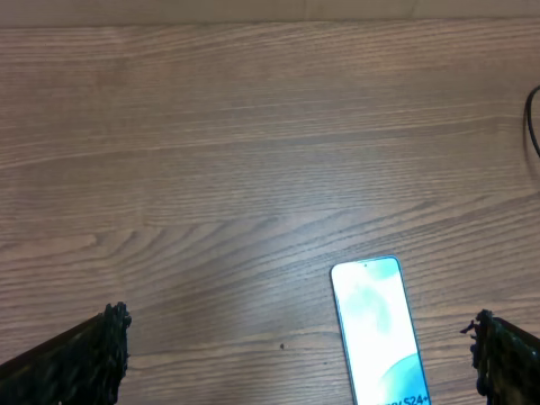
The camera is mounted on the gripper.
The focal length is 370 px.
Figure out whether the phone seen at (387, 377) lies left or right of the hand.
Answer: right
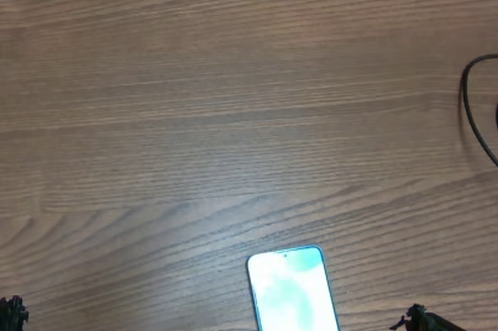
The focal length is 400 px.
Figure out whether the phone seen at (287, 272) lies left or right of the hand.
Answer: right
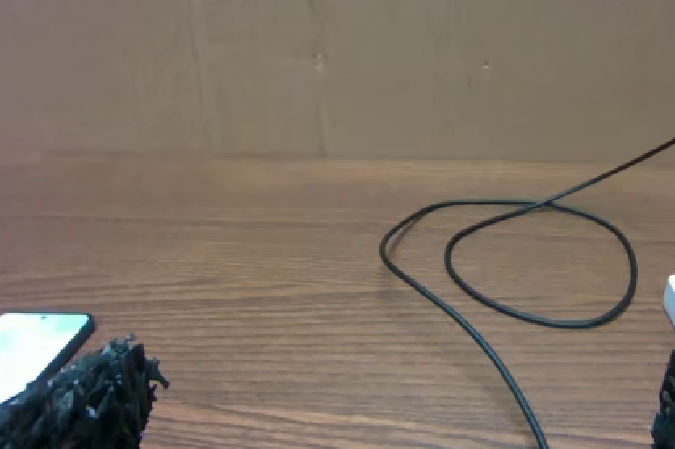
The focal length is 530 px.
Figure out whether the phone seen at (25, 344) lies left or right of the hand.
Answer: left
